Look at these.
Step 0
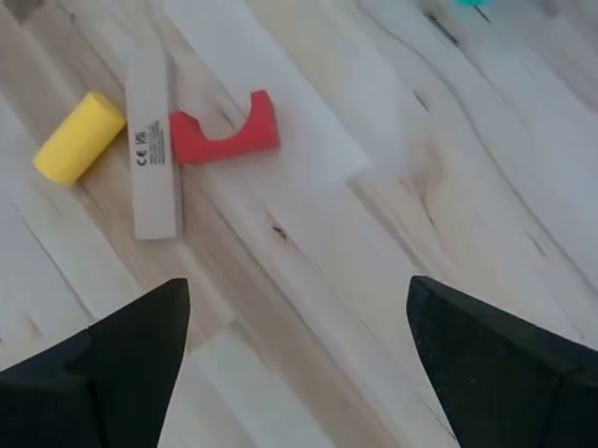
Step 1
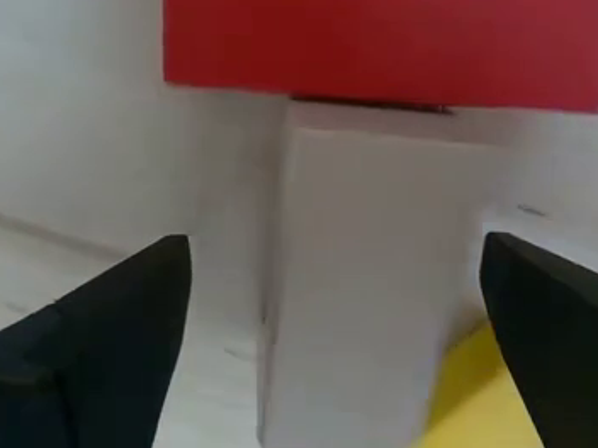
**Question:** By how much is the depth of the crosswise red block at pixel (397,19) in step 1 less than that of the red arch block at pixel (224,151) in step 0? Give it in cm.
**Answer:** 15.4 cm.

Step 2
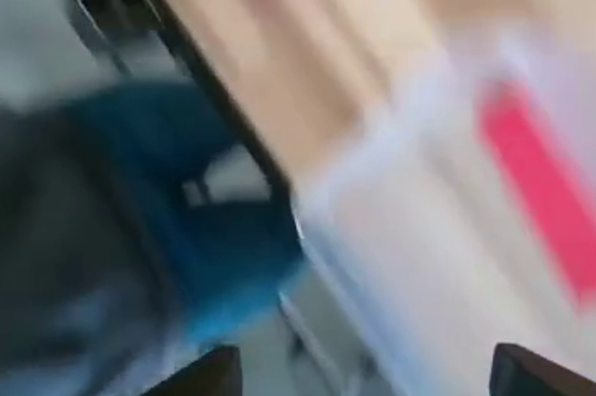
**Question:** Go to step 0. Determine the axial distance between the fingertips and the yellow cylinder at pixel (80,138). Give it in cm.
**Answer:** 17.0 cm.

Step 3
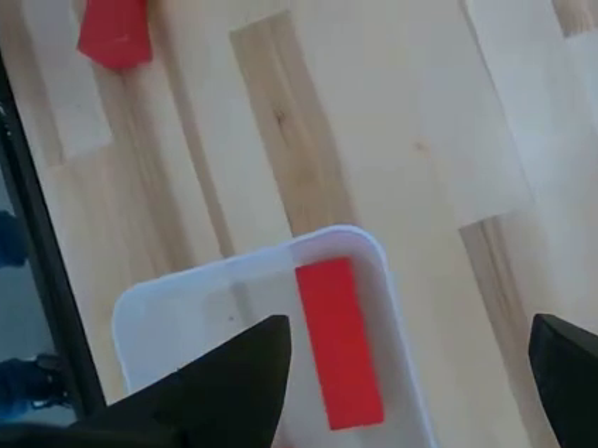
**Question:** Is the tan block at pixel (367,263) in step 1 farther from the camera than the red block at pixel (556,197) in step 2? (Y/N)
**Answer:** N.

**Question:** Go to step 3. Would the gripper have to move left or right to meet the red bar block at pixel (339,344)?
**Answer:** Left.

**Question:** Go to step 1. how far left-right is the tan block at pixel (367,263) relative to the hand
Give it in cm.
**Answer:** Right 0.4 cm.

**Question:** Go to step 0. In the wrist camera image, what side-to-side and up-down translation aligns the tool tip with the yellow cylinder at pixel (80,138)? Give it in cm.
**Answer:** Left 12.8 cm, up 1.7 cm.

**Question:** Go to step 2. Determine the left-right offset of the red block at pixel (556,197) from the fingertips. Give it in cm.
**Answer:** Right 9.1 cm.

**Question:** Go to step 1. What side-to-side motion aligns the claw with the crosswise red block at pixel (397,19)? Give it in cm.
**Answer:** Right 0.8 cm.

